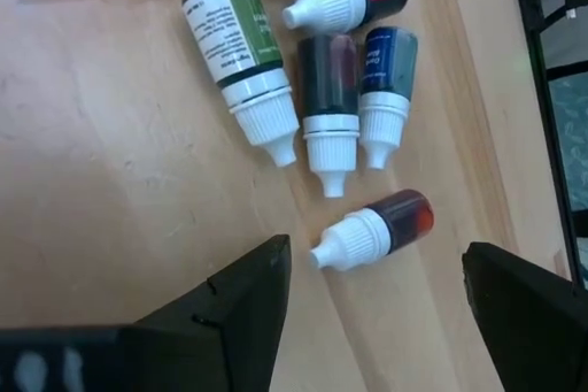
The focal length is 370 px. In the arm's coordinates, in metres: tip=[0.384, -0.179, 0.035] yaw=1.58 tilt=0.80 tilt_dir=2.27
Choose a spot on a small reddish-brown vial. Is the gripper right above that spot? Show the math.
Small reddish-brown vial: pixel (379, 228)
Going straight down, the gripper lands at: (363, 252)
Gap right in the picture ≈ 0.006 m
Gap up in the picture ≈ 0.008 m
Picture right, in the arm's axes = (cos(yaw), sin(yaw)) = (cos(1.58), sin(1.58)) = (-0.009, 1.000)
Picture up, in the arm's axes = (-sin(yaw), cos(yaw)) = (-1.000, -0.009)
Move = gap right · picture right + gap up · picture up = 0.006 · (-0.009, 1.000) + 0.008 · (-1.000, -0.009) = (-0.008, 0.006) m
Goal = tip + move = (0.384, -0.179) + (-0.008, 0.006) = (0.376, -0.173) m
Distance to move = √((-0.008)² + 0.006²) = 0.010 m
Lined up (within 0.02 m)? 0.010 < 0.02, so yes
